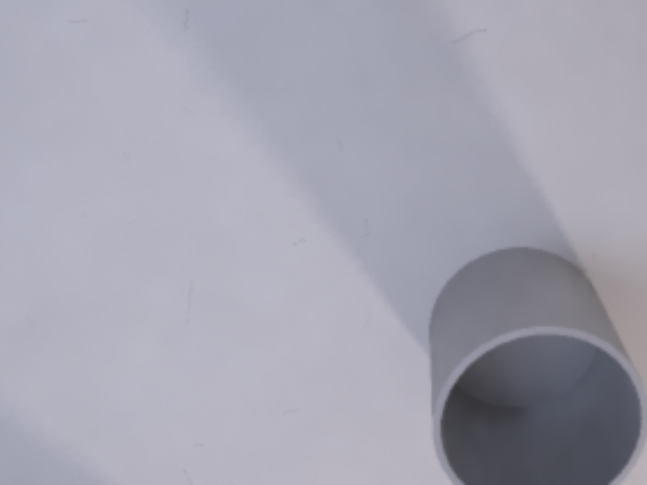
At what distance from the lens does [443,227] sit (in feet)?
1.328

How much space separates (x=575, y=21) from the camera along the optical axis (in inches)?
14.65

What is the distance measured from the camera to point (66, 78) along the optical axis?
0.402 meters

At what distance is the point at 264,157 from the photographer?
403 mm

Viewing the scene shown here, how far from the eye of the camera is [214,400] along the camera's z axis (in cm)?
44.1

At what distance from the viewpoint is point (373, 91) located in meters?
0.390

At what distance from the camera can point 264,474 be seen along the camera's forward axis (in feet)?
1.482

